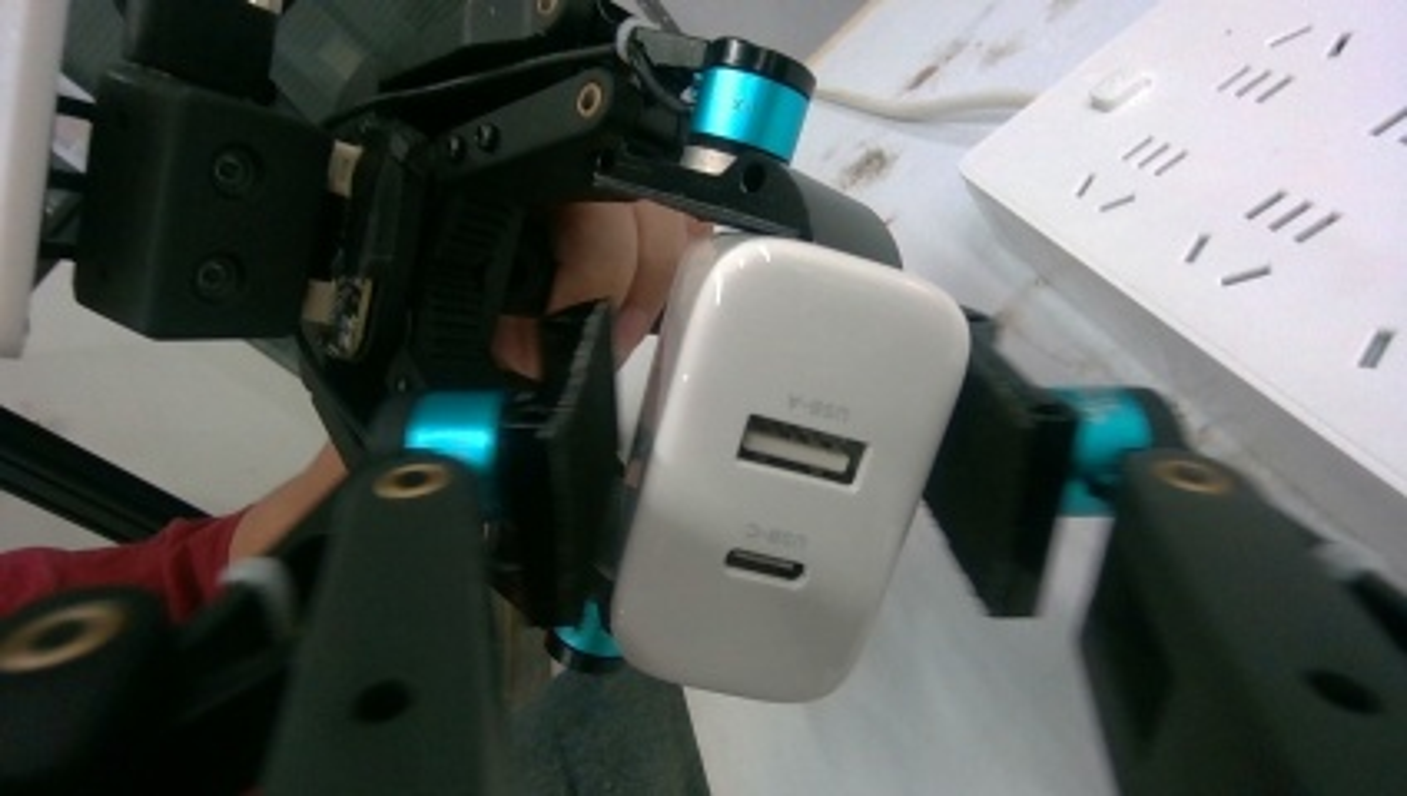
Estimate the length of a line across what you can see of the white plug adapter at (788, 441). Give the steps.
True size ~ 5.9 cm
Opposite edges: (722, 691), (839, 252)
Apparent size = sqrt((839 - 722)**2 + (691 - 252)**2) = 454 px
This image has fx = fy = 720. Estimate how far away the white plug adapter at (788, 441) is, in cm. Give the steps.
Depth = focal length * true size / apparent size = 720 * 5.9 / 454 = 9.4 cm
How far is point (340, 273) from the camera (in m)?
0.15
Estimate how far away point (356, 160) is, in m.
0.15
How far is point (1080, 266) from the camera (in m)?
0.17
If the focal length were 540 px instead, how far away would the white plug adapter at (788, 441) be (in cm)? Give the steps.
Depth = focal length * true size / apparent size = 540 * 5.9 / 454 = 7.0 cm
